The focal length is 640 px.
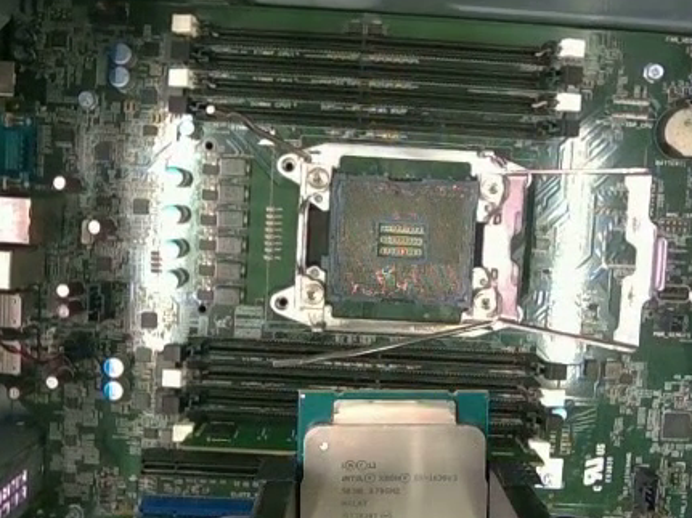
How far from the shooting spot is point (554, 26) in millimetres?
254

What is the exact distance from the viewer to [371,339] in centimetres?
26.5

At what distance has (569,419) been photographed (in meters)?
0.270

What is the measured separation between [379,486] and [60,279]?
178mm

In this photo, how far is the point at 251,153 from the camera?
0.852 ft

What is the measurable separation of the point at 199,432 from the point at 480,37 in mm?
194

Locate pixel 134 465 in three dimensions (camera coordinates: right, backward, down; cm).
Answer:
(-8.9, -27.1, 8.7)

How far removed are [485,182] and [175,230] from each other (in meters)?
0.128

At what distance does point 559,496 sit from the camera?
0.273m

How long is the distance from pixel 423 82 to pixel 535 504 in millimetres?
178

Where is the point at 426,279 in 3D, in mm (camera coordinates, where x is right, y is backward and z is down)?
(33, -260, 8)

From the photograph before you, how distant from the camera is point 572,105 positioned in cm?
24.3

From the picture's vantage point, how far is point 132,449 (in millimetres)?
270

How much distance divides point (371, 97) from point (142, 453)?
0.176m

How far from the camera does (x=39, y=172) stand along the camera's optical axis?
259mm

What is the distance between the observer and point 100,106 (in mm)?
258

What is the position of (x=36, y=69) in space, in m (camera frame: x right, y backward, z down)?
(-0.126, -0.256, -0.077)

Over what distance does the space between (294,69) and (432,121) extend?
6.0 centimetres
